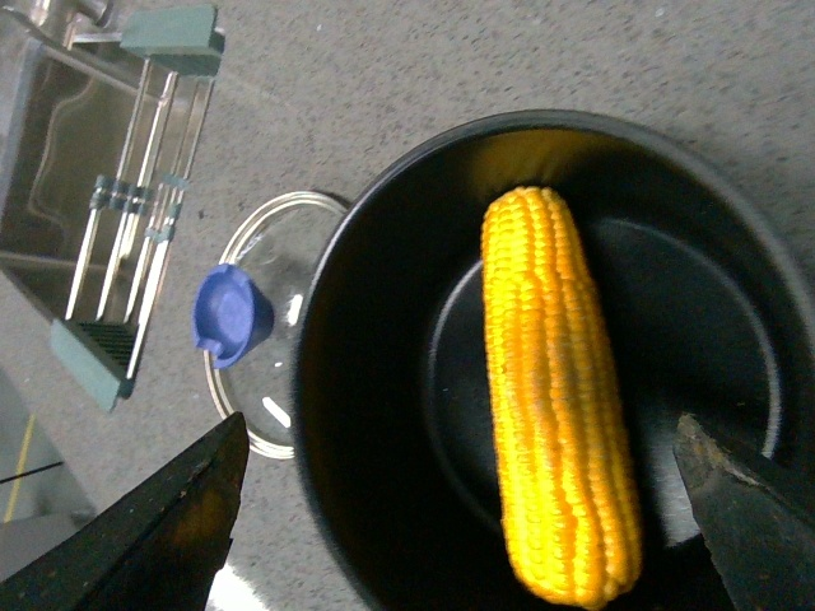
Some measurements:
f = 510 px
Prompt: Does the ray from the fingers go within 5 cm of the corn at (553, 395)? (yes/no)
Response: no

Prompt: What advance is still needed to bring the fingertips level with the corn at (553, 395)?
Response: approximately 68 mm

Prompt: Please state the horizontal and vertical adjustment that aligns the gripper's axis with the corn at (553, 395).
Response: right 44 mm / down 48 mm

